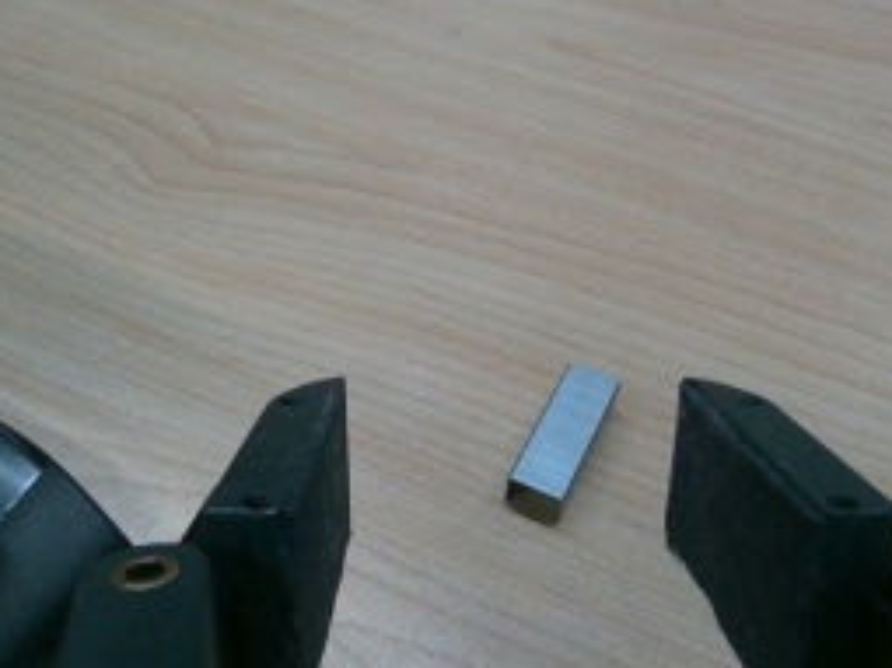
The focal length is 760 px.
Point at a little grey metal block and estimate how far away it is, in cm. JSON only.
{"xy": [543, 477], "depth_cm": 15.9}
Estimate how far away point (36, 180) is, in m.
0.24
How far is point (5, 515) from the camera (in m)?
0.15
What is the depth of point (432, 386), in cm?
18.5
